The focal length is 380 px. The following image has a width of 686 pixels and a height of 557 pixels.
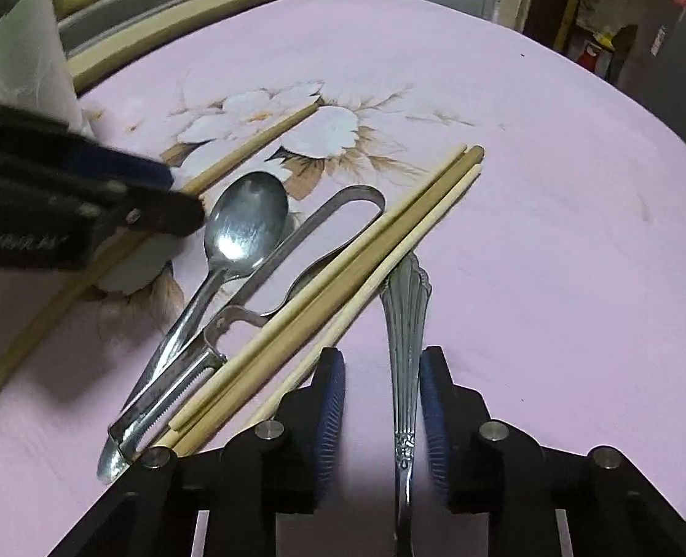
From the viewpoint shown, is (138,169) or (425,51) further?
(425,51)

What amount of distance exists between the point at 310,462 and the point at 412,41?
0.316 meters

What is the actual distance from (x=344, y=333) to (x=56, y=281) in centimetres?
12.9

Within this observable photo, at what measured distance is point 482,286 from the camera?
0.144 meters

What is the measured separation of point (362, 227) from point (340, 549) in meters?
0.126

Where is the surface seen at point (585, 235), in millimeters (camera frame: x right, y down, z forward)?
(119, -20, 159)

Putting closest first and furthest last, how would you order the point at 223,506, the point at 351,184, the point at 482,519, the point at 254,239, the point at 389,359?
the point at 223,506 → the point at 482,519 → the point at 389,359 → the point at 254,239 → the point at 351,184

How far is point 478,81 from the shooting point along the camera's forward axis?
0.237 metres

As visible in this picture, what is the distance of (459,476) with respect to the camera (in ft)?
0.219

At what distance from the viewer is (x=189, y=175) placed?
0.584 feet

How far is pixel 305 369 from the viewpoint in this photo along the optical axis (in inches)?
4.93

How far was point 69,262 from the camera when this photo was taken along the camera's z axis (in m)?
0.082

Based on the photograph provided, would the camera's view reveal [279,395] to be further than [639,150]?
No

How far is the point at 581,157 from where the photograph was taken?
0.637ft

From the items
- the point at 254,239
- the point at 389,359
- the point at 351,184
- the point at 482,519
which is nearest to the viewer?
the point at 482,519

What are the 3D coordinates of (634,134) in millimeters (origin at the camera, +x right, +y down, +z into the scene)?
(230, -113, 219)

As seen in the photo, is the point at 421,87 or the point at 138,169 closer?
the point at 138,169

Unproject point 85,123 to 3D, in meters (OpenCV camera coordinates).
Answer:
(-0.168, -0.095, 0.185)

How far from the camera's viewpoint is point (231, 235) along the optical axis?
147 mm

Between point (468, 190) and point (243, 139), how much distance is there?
0.400 ft

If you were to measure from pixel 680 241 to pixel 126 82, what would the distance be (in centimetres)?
42.7

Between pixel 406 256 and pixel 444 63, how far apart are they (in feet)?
0.628

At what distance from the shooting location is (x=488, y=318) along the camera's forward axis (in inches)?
5.36
